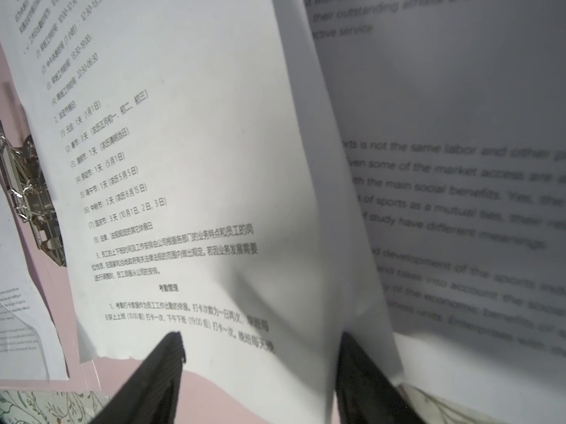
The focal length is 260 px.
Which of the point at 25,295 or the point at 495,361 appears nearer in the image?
the point at 495,361

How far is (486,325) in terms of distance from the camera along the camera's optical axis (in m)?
0.099

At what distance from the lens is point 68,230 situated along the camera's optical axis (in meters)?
0.163

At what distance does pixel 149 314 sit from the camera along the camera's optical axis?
138 mm

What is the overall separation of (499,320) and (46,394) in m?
0.401

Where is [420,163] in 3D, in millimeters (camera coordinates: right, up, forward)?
(47, 16, 94)

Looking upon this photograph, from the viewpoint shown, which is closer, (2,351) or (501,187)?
(501,187)

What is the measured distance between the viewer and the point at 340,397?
92mm

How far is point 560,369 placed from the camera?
0.094m

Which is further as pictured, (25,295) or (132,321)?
(25,295)

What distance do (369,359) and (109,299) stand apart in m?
0.152

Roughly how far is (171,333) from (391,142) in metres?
0.100

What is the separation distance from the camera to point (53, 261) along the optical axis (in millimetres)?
191

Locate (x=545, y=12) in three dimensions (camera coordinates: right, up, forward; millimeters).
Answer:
(71, 51, 76)

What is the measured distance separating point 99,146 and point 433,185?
0.150m

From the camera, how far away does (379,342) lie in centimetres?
11.0

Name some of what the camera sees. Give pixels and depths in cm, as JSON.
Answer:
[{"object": "headed file", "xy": [182, 135], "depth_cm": 9.6}]

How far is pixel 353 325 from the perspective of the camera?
100mm
